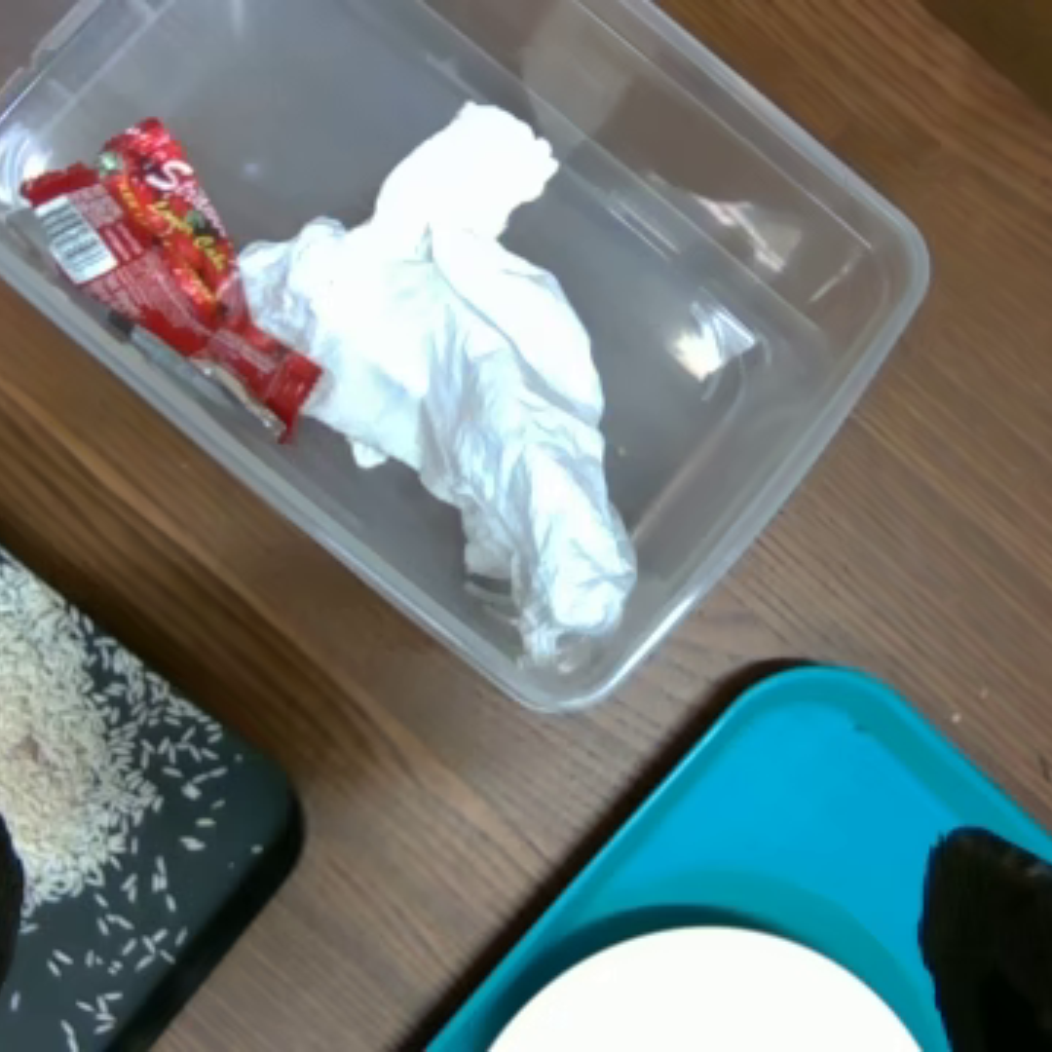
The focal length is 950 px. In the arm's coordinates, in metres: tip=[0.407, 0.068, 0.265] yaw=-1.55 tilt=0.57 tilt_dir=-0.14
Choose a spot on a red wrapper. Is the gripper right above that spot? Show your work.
Red wrapper: at (138, 244)
Where the gripper would land: (401, 694)
Error right in the picture: about -0.101 m
Error up in the picture: about 0.164 m
Picture right, in the arm's axes = (cos(yaw), sin(yaw)) = (cos(-1.55), sin(-1.55)) = (0.021, -1.000)
Picture up, in the arm's axes = (-sin(yaw), cos(yaw)) = (1.000, 0.021)
Move = error right * picture right + error up * picture up = -0.101 * (0.021, -1.000) + 0.164 * (1.000, 0.021) = (0.162, 0.104) m
New position = tip + move = (0.407, 0.068) + (0.162, 0.104) = (0.569, 0.172) m
Length of the move = sqrt(0.162^2 + 0.104^2) = 0.193 m
Lined up (within 0.02 m)? 0.193 >= 0.02, so no
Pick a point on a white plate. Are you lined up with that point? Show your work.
White plate: at (691, 989)
Where the gripper would land: (401, 694)
Error right in the picture: about 0.111 m
Error up in the picture: about -0.110 m
Picture right, in the arm's axes = (cos(yaw), sin(yaw)) = (cos(-1.55), sin(-1.55)) = (0.021, -1.000)
Picture up, in the arm's axes = (-sin(yaw), cos(yaw)) = (1.000, 0.021)
Move = error right * picture right + error up * picture up = 0.111 * (0.021, -1.000) + (-0.110) * (1.000, 0.021) = (-0.108, -0.113) m
New position = tip + move = (0.407, 0.068) + (-0.108, -0.113) = (0.299, -0.045) m
Length of the move = sqrt((-0.108)^2 + (-0.113)^2) = 0.156 m
Lined up (within 0.02 m)? 0.156 >= 0.02, so no
